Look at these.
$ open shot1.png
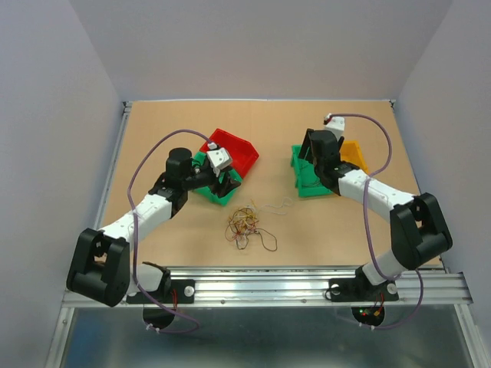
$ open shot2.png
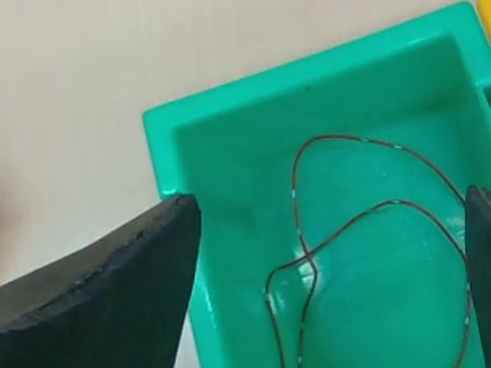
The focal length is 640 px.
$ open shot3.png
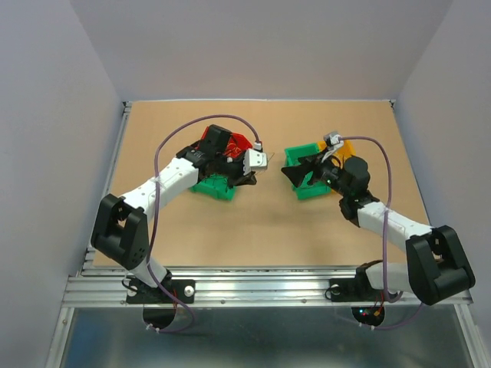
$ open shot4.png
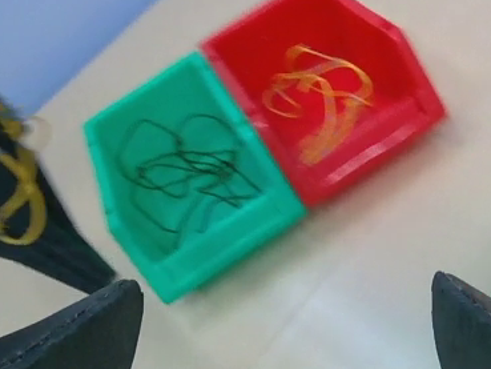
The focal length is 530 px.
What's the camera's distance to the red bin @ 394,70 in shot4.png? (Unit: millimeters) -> Depth: 377 millimeters.
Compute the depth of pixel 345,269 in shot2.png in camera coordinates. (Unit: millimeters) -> It's about 272 millimeters away.
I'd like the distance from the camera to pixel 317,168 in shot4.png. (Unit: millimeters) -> Close to 361 millimeters.
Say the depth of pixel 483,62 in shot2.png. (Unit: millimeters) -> The depth is 195 millimeters.
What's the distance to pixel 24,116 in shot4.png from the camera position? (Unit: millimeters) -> I'd say 747 millimeters.
